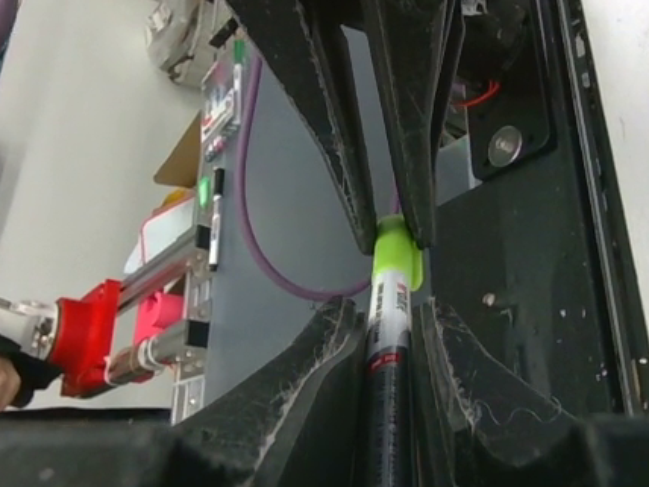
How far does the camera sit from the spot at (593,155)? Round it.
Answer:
0.39 metres.
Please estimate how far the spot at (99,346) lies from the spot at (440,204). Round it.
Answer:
Close to 0.67 metres.
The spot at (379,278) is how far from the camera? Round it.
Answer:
About 0.16 metres.
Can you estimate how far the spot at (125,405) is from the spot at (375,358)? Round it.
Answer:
Estimated: 1.03 metres.
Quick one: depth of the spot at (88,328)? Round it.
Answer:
1.00 metres.
